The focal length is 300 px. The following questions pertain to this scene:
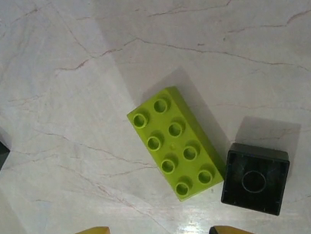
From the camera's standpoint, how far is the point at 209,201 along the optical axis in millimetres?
198

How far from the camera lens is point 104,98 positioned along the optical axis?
0.213 meters

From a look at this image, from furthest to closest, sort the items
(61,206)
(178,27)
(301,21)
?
(61,206) → (178,27) → (301,21)

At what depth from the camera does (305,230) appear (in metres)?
0.179

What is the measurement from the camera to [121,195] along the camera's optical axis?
0.221 metres

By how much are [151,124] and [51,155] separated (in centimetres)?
10.1

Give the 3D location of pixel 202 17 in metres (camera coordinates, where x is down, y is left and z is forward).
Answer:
(-0.059, -0.028, 0.183)

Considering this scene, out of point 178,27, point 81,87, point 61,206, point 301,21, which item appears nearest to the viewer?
point 301,21

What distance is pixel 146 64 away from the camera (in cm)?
19.9

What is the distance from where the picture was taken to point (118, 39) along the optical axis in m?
0.203

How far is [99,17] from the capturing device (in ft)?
0.675

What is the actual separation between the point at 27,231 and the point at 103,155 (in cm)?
11.0

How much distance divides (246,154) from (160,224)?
0.295ft

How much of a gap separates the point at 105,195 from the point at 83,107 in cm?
6.7

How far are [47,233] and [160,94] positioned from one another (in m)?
0.164

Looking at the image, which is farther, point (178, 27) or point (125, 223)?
point (125, 223)

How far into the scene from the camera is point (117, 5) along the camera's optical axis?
20.0 centimetres

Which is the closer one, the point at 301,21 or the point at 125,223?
the point at 301,21

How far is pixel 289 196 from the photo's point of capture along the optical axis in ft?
0.591

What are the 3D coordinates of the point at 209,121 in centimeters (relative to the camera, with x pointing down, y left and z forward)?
(0.3, -3.4, 19.0)

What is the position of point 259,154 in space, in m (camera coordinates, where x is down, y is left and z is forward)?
(0.020, -0.056, 0.161)

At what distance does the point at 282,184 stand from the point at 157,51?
0.108m

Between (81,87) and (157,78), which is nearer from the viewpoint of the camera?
(157,78)
